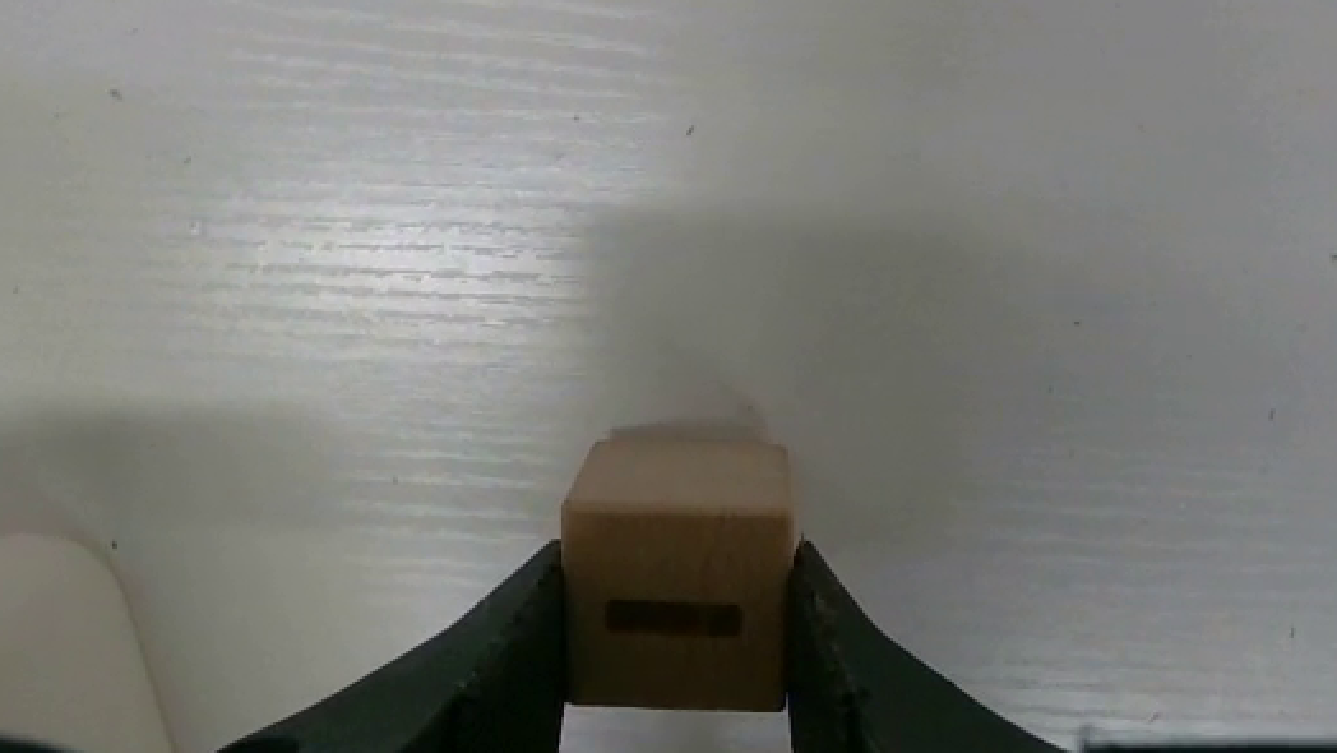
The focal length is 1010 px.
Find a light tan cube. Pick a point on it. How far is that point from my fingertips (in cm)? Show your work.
Where the fingertips would meet: at (676, 558), depth ≈ 14.9 cm
Light tan cube: at (679, 509), depth ≈ 12.9 cm
Forward = object depth − fingertip depth = 12.9 − 14.9 = -2.0 cm
Right of the fingertips ≈ 0.1 cm
Down from the fingertips ≈ -0.9 cm
Straight-line distance = √(forward² + right² + down²) = √((-2.0)² + 0.1² + (-0.9)²) = 2.2 cm
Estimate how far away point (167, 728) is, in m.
0.176
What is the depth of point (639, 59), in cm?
14.4
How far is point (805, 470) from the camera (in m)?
0.161
